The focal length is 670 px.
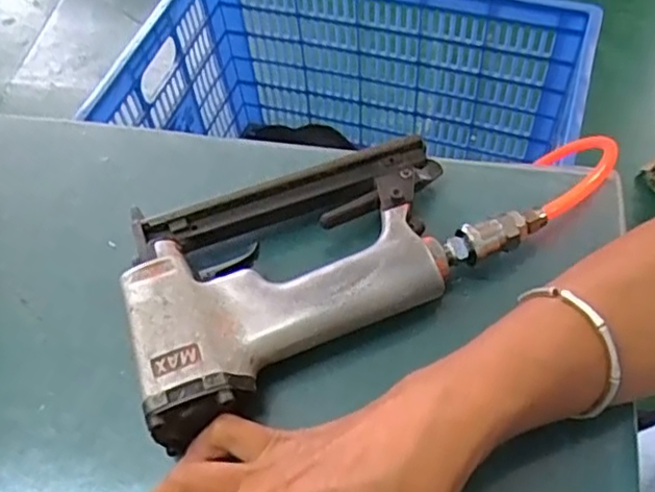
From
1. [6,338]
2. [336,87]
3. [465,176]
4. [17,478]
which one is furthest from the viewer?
[336,87]

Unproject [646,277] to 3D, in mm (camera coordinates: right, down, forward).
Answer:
(145, 14, 298)

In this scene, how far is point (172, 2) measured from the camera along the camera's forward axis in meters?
1.110

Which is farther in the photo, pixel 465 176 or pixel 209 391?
pixel 465 176

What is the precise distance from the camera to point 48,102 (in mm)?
1635

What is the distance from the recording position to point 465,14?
106.8cm

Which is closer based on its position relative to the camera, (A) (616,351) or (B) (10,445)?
(A) (616,351)

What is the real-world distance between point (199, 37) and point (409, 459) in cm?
109.8

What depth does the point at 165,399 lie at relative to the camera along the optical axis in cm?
30.2

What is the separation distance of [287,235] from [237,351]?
100 mm

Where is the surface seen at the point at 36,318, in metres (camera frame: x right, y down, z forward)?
(-0.166, 0.041, 0.387)

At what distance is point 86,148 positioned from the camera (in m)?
0.455

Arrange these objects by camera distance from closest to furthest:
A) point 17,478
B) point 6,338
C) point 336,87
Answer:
1. point 17,478
2. point 6,338
3. point 336,87

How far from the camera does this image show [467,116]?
127.3cm

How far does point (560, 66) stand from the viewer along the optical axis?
109.0cm

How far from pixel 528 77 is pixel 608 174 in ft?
2.544

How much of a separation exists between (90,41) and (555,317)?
169.4 cm

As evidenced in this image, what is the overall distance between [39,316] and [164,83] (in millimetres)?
809

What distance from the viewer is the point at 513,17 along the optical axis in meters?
1.033

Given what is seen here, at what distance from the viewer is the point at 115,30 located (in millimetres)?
1763

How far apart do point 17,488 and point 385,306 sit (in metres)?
0.202

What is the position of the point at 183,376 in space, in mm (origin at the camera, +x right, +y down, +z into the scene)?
(-65, 60, 307)

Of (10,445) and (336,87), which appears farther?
(336,87)
